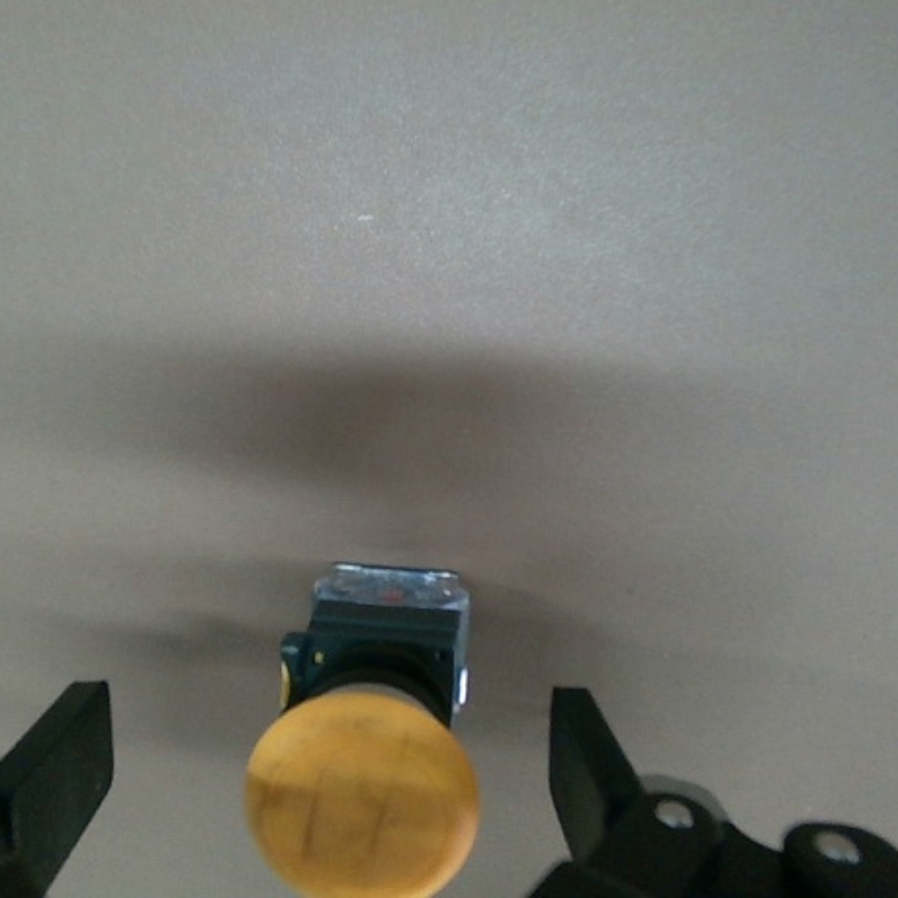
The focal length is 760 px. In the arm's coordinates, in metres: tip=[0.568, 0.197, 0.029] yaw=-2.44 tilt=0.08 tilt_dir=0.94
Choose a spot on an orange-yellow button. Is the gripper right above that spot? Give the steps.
Orange-yellow button: at (359, 801)
Where the gripper would land: (338, 707)
Gap right in the picture ≈ 0.009 m
Gap up in the picture ≈ 0.006 m, after correcting for the viewing angle (in raw pixels, the point is below the landing spot)
Picture right, in the arm's axes = (cos(yaw), sin(yaw)) = (cos(-2.44), sin(-2.44)) = (-0.764, -0.645)
Picture up, in the arm's axes = (-sin(yaw), cos(yaw)) = (0.645, -0.764)
Move = gap right × picture right + gap up × picture up = 0.009 × (-0.764, -0.645) + 0.006 × (0.645, -0.764) = (-0.003, -0.010) m
Target = tip + move = (0.568, 0.197) + (-0.003, -0.010) = (0.565, 0.187) m
Length of the move = √((-0.003)² + (-0.010)²) = 0.010 m
Lined up (within 0.02 m)? 0.010 < 0.02, so yes
